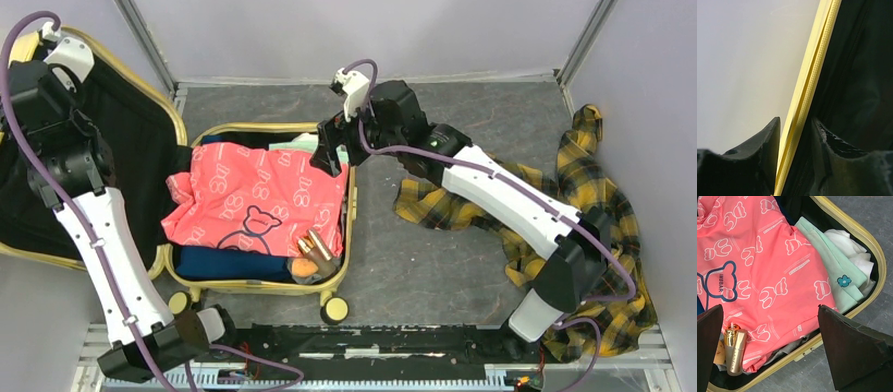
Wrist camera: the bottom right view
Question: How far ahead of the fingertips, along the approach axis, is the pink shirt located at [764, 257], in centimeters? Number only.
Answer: 16.7

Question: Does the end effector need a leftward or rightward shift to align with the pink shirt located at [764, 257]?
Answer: left

